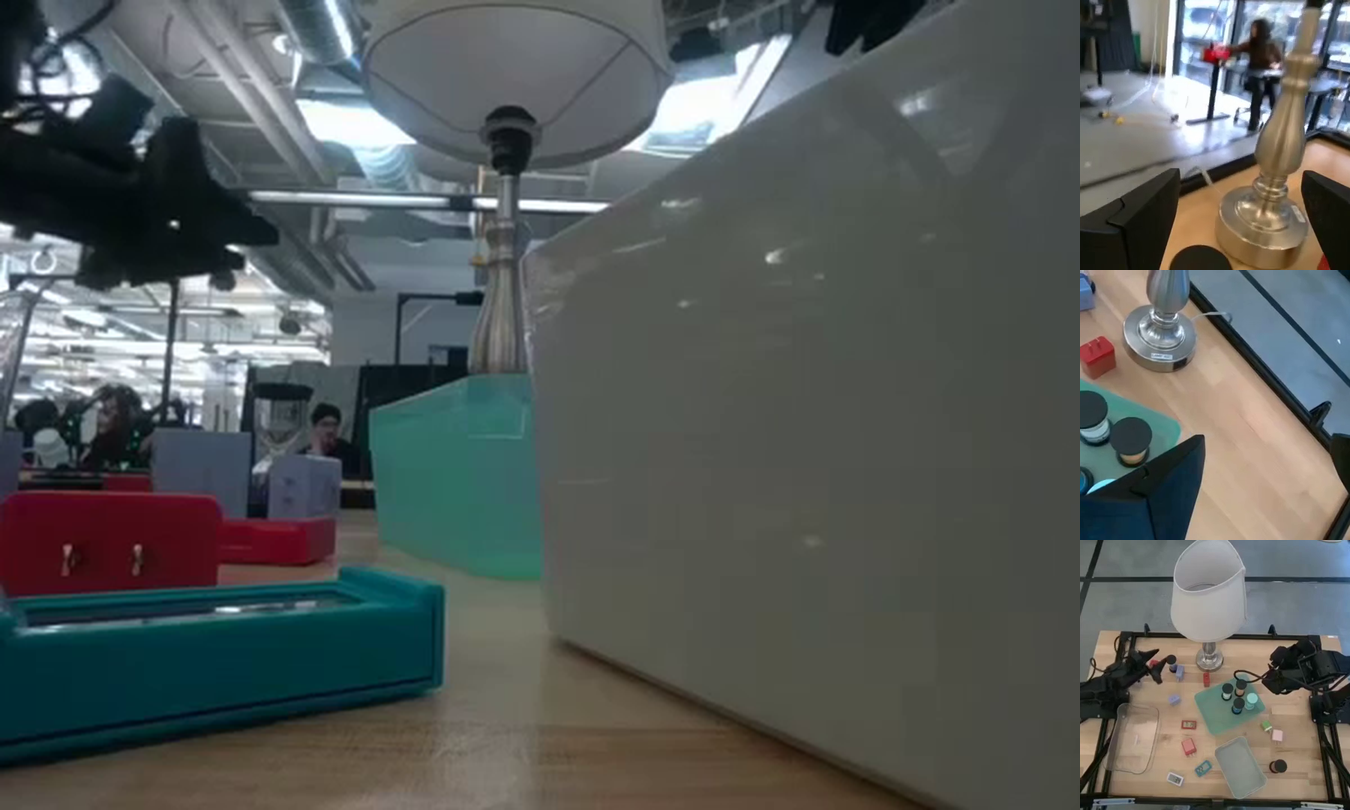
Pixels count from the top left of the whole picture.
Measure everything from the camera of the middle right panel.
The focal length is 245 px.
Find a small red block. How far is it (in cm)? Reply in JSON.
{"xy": [1095, 355], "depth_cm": 35.4}
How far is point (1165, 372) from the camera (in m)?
0.446
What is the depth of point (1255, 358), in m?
0.518
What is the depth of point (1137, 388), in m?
0.415
